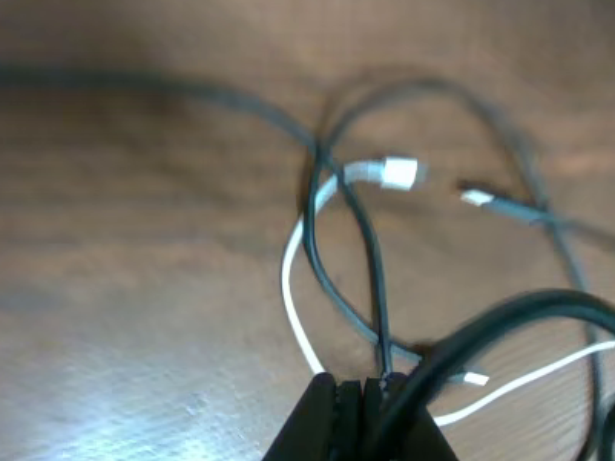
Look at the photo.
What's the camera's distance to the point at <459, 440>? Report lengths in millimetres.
Looks like 249 millimetres.
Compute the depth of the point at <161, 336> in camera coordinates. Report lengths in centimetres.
Depth: 19.8 centimetres.
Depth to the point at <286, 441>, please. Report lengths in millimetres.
68 millimetres, roughly.
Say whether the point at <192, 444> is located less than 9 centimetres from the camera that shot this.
No
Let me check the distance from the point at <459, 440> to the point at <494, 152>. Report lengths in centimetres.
The distance is about 15.7 centimetres.
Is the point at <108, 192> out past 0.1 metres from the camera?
Yes
